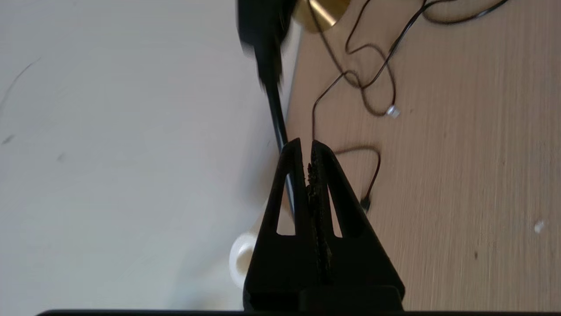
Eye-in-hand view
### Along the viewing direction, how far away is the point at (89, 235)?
About 34.4cm.

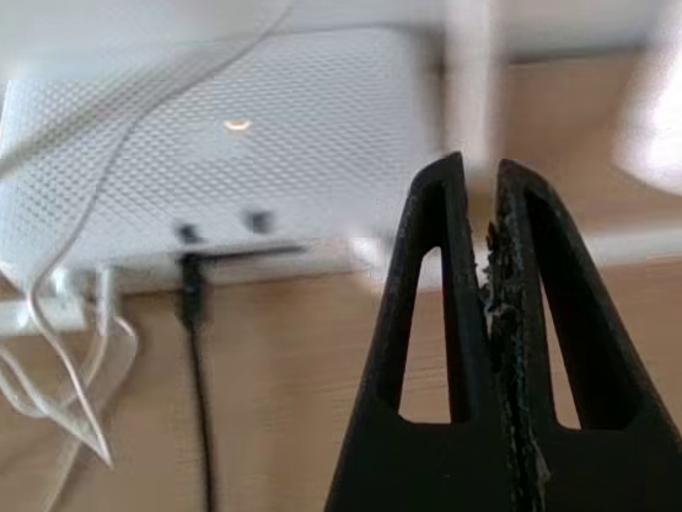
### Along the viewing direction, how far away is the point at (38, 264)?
About 34.9cm.

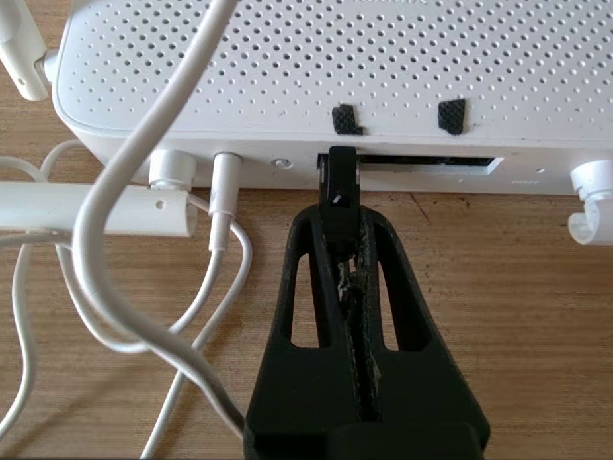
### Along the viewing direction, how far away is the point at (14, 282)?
About 13.9cm.

